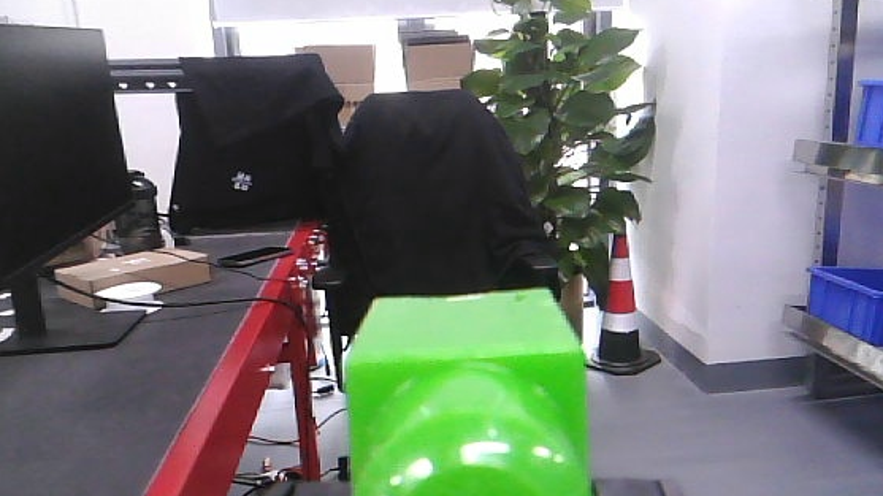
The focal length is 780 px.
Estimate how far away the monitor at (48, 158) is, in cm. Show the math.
Physical size: about 46.6 cm
Edge pixels: (37, 28), (65, 348)
Size in the image = sqrt((65 - 37)^2 + (348 - 28)^2) = 321 px
Depth = focal length * physical size / size in the image = 780 * 46.6 / 321 = 113.2 cm
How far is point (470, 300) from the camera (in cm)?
12.4
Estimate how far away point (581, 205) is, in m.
2.69
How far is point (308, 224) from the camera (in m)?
2.11
